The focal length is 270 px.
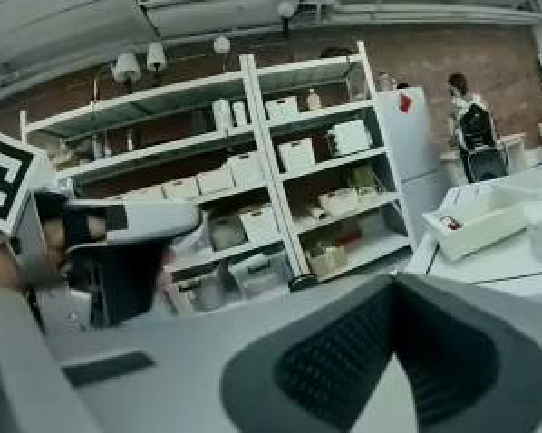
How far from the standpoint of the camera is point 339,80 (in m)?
2.568

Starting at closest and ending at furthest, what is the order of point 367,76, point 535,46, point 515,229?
point 515,229
point 367,76
point 535,46

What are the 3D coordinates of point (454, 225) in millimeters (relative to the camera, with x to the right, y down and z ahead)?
(367, 37, 490)

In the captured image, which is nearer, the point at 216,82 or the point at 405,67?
the point at 216,82

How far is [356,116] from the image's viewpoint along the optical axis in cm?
243.4

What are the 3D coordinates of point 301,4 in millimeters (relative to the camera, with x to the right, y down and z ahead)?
(130, -1977, 2171)

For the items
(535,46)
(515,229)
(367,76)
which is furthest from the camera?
(535,46)

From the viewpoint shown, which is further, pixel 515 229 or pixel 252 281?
pixel 252 281

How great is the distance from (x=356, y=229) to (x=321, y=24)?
2168mm

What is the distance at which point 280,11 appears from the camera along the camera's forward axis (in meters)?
2.009

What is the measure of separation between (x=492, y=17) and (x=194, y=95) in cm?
387.5

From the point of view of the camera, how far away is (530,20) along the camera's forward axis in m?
2.126

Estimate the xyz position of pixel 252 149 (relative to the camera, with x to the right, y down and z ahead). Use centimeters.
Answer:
(-18.9, -61.8, 267.1)

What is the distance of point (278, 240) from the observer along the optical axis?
218.1 centimetres

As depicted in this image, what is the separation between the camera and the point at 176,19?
2.178 m

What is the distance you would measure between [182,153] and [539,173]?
8.660 feet

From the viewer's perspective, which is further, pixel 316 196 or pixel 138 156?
pixel 316 196

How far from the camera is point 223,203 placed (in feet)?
8.622

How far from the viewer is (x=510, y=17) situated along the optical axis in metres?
2.109

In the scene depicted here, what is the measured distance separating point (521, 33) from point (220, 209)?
496.5 cm

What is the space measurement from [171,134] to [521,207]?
9.317 feet

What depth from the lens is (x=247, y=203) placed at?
2645 millimetres

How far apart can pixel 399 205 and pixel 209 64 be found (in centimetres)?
228.4
